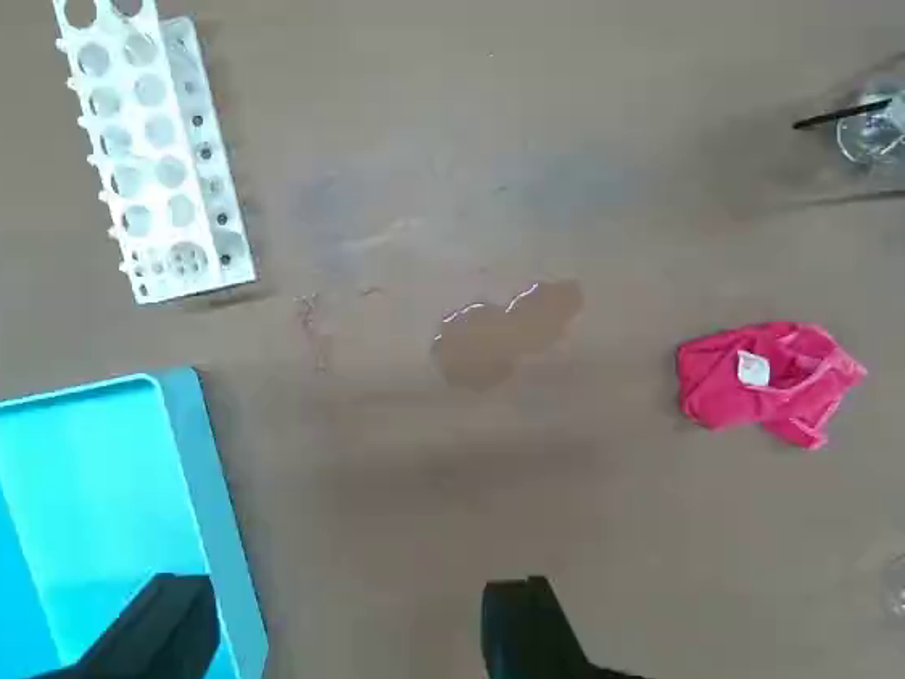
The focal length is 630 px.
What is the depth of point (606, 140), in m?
0.522
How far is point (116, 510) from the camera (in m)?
0.609
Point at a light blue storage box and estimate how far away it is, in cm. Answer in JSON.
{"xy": [221, 531], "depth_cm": 55.7}
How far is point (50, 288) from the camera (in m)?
0.567
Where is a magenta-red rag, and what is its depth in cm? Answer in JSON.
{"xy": [767, 378], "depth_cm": 51.1}
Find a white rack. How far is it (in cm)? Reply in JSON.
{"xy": [147, 160], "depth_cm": 44.6}
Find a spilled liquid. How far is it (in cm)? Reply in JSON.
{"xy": [501, 329], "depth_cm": 55.7}
